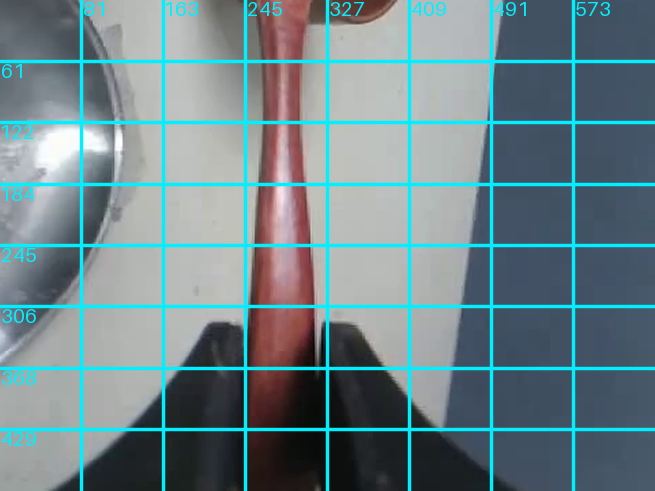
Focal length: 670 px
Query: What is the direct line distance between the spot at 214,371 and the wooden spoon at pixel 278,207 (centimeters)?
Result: ~3.1 cm.
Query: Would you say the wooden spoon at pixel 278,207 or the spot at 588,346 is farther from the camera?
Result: The spot at 588,346.
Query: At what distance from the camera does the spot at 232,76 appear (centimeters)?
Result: ~34.1 cm.
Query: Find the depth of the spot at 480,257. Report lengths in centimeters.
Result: ~69.8 cm.
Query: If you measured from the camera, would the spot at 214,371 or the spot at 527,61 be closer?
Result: The spot at 214,371.
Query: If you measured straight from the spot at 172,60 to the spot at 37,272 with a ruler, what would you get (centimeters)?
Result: ~11.5 cm.
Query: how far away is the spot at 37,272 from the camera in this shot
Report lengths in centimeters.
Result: ~28.8 cm.
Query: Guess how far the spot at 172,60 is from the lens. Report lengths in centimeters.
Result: ~31.1 cm.
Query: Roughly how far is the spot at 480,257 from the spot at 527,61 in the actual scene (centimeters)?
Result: ~20.1 cm.
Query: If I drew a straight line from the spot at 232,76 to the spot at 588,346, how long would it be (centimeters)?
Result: ~46.2 cm.
